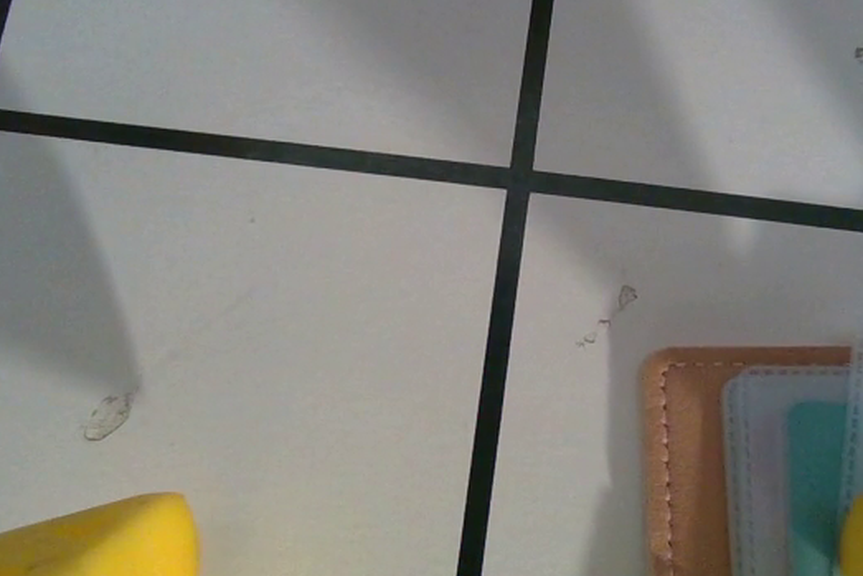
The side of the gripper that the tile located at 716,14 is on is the right.
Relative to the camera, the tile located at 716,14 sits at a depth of 0.118 metres.
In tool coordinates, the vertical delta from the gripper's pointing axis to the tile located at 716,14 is 0.065 metres up.
